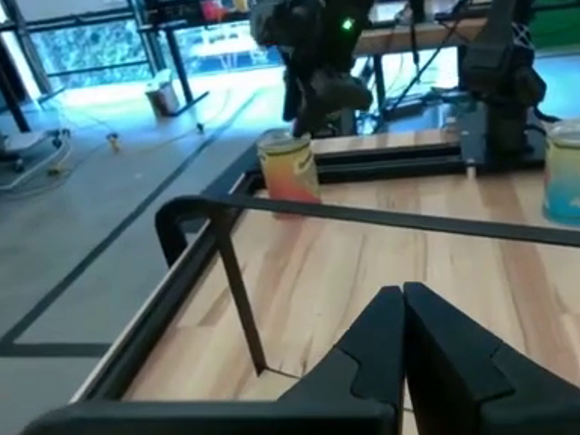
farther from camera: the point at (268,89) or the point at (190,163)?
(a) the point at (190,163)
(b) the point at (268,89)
b
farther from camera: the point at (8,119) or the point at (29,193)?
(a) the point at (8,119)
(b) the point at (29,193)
a
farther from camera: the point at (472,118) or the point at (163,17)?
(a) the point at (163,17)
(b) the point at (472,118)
a
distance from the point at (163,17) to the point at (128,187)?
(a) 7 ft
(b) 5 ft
b
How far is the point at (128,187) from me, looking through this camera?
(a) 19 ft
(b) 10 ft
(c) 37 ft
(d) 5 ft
b
